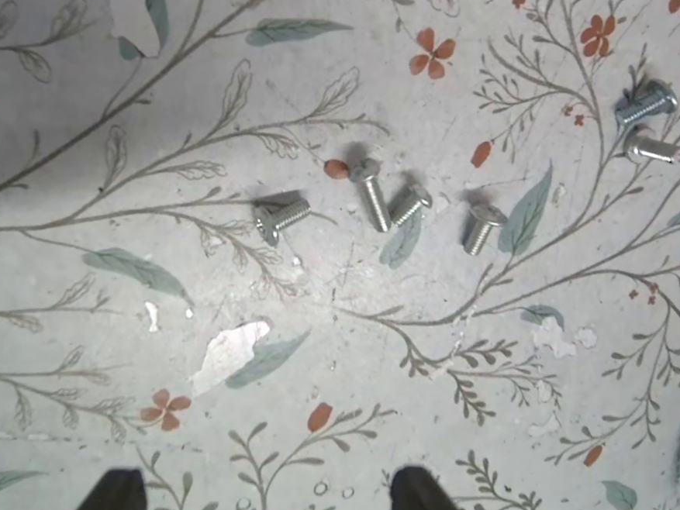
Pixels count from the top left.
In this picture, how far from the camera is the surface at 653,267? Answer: Maybe 0.215 m.
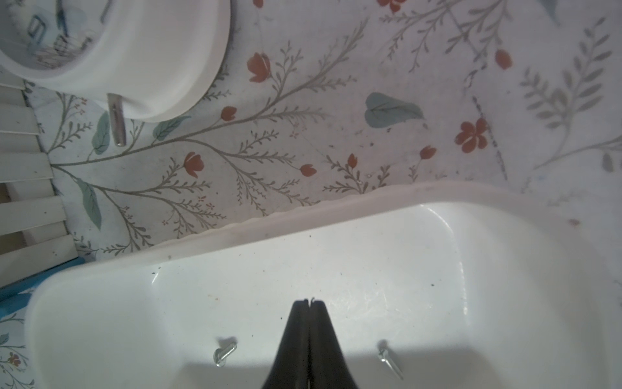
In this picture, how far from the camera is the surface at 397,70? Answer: Maybe 0.120 m.
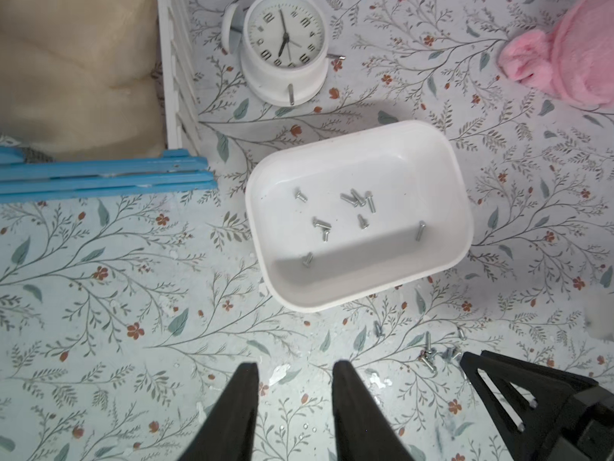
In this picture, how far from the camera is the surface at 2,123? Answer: Maybe 0.209 m.
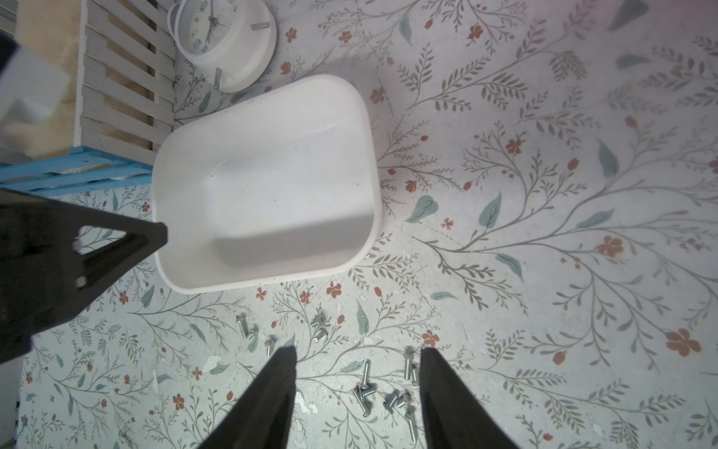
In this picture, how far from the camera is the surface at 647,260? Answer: Maybe 0.196 m.
